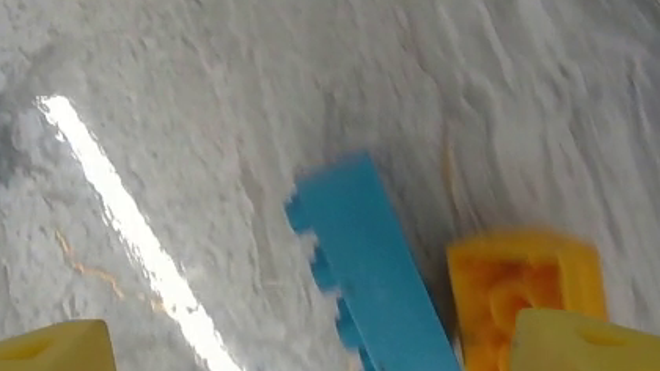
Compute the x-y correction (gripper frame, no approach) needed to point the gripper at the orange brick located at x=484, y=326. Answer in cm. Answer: 4.5 cm to the right; 4.5 cm down
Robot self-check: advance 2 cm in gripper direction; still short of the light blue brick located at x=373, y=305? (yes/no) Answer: Yes
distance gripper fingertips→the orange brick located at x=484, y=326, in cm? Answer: Approximately 8.0 cm
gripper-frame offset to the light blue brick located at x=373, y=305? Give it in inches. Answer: 0.6 in to the right; 1.3 in down; 1.7 in forward
